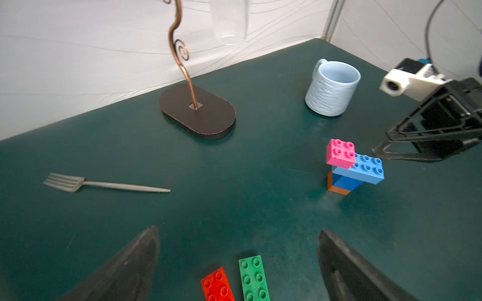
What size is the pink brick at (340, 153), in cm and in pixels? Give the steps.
True span ≈ 3.6 cm
Opposite edges: (338, 166), (344, 141)
Span in the image = sqrt((344 - 338)^2 + (166 - 141)^2) = 26 px
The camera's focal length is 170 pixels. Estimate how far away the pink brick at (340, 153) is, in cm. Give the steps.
Depth = focal length * true span / span in the image = 170 * 3.6 / 26 = 23.5 cm
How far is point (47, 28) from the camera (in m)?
0.336
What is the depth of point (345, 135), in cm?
38.2
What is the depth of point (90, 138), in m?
0.385
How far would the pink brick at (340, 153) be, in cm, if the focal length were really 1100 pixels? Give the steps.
Depth = focal length * true span / span in the image = 1100 * 3.6 / 26 = 152.3 cm
